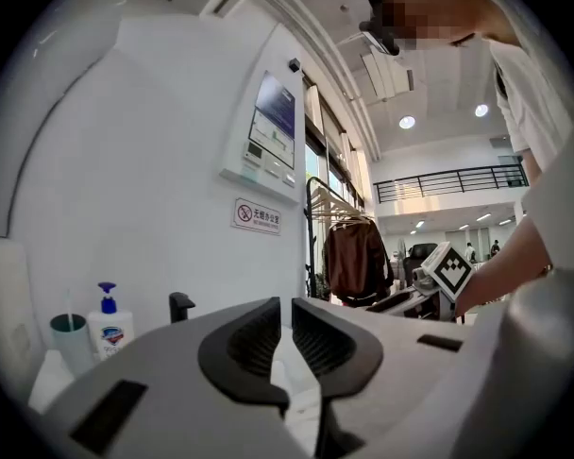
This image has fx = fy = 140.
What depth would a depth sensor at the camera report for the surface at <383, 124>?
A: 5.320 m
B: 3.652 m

B: 3.652 m

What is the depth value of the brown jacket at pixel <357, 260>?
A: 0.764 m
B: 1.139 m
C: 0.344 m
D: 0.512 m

B: 1.139 m

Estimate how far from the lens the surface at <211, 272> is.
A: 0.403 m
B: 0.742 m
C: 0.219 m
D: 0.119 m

A: 0.403 m

